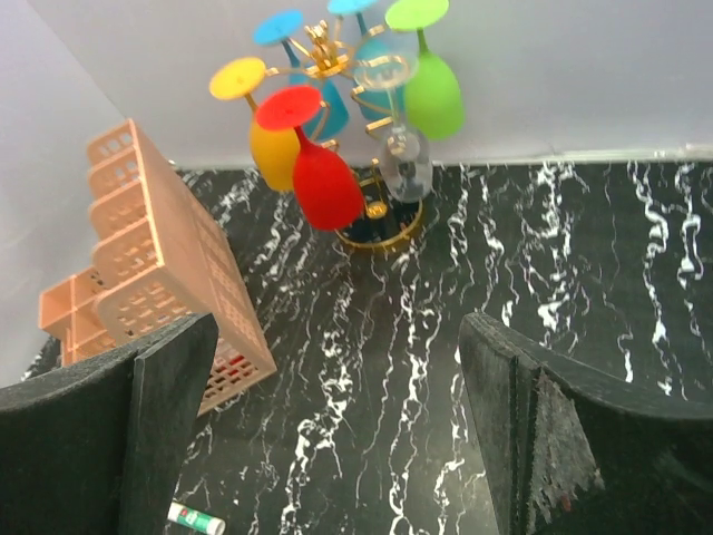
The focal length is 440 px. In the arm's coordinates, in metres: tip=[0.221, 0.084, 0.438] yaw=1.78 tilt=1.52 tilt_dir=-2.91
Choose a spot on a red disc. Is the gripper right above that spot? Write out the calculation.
Red disc: at (287, 108)
Where the gripper would land: (459, 506)
Gap right in the image: about -0.099 m
Gap up in the image: about 0.344 m
Image right, in the arm's axes = (cos(yaw), sin(yaw)) = (cos(1.78), sin(1.78)) = (-0.208, 0.978)
Image up, in the arm's axes = (-sin(yaw), cos(yaw)) = (-0.978, -0.208)
Move = gap right * image right + gap up * image up = -0.099 * (-0.208, 0.978) + 0.344 * (-0.978, -0.208) = (-0.316, -0.168) m
New position = tip + move = (0.221, 0.084) + (-0.316, -0.168) = (-0.095, -0.084) m
Length of the move = sqrt((-0.316)^2 + (-0.168)^2) = 0.358 m
Lined up (within 0.02 m)? 0.358 >= 0.02, so no
